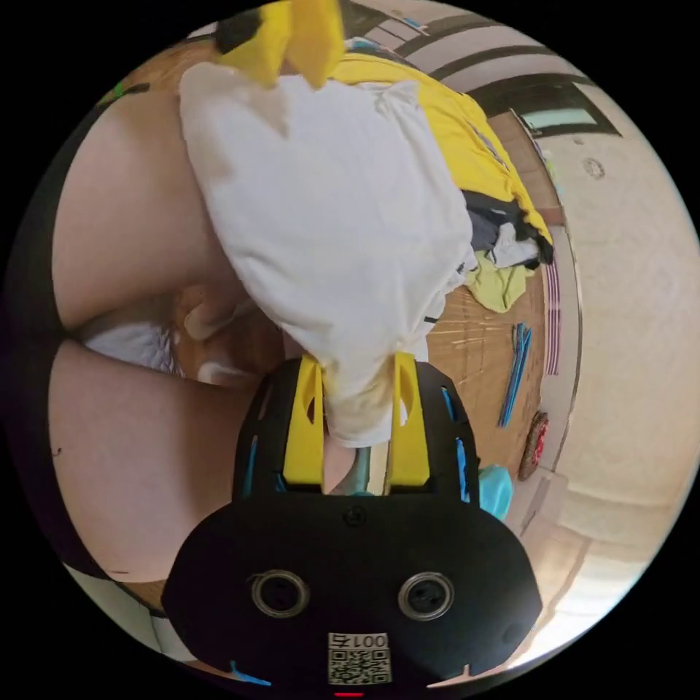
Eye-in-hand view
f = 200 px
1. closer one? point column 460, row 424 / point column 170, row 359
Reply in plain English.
Point column 460, row 424 is nearer.
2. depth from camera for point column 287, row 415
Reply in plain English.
7.7 centimetres, roughly.
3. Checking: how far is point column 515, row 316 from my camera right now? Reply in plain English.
It's about 54.5 centimetres away.
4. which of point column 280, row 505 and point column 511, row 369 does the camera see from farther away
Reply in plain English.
Point column 511, row 369, it's more distant.
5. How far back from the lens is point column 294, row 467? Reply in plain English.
Roughly 6.2 centimetres from the viewpoint.
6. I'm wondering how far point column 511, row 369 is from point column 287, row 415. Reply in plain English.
approx 73.0 centimetres
